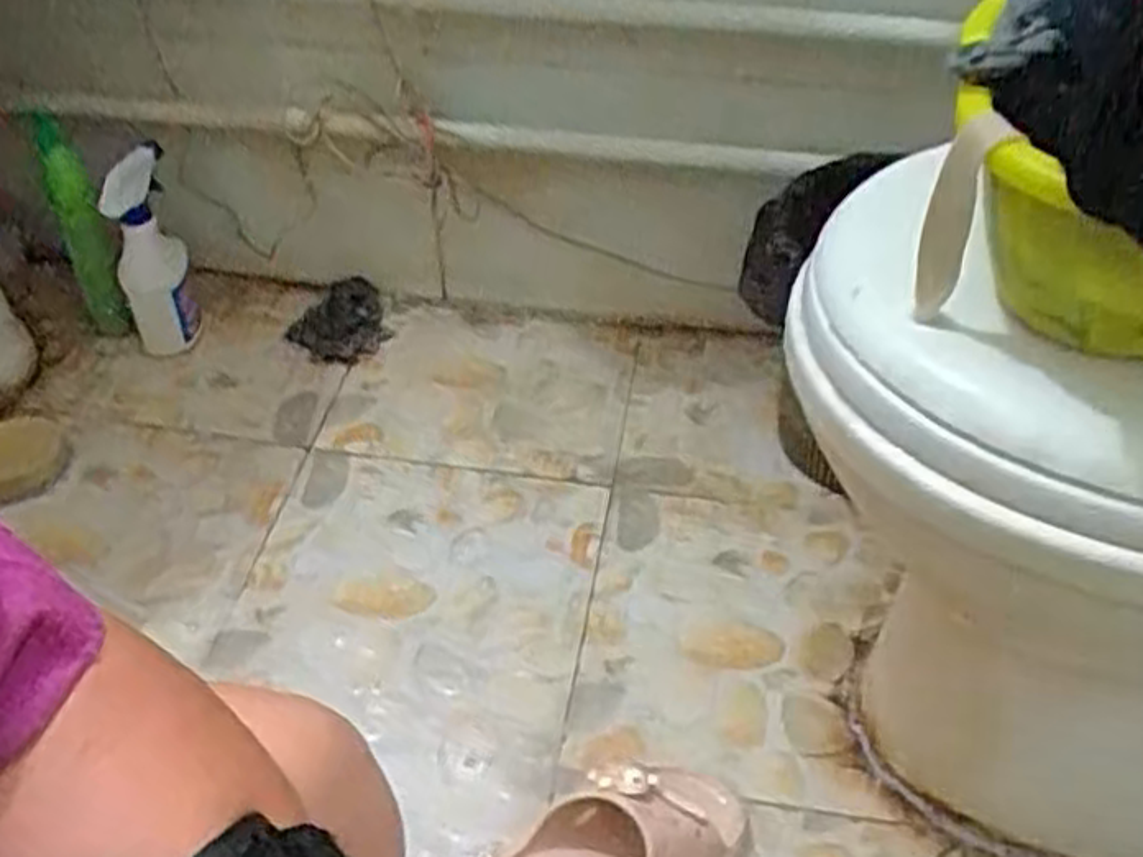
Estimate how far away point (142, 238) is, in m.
1.043
